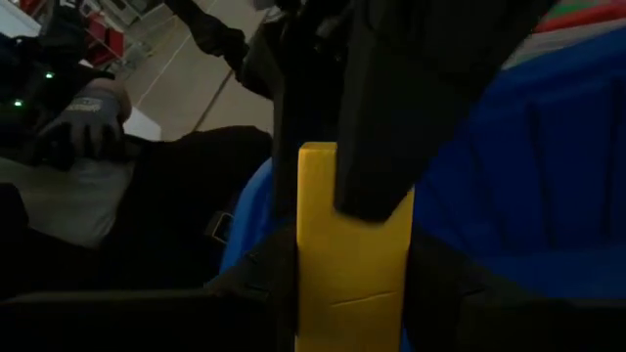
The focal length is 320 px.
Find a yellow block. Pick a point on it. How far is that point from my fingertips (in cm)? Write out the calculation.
Where the fingertips would meet: at (347, 230), depth: about 10.9 cm
Yellow block: at (353, 250), depth: about 8.4 cm
Forward = object depth - fingertip depth = 8.4 - 10.9 = -2.5 cm
Right of the fingertips: about -0.1 cm
Down from the fingertips: about 0.1 cm
Distance = sqrt(forward^2 + right^2 + down^2) = sqrt((-2.5)^2 + (-0.1)^2 + 0.1^2) = 2.5 cm
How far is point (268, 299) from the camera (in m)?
0.060
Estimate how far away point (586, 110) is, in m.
0.179
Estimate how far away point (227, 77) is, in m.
2.489
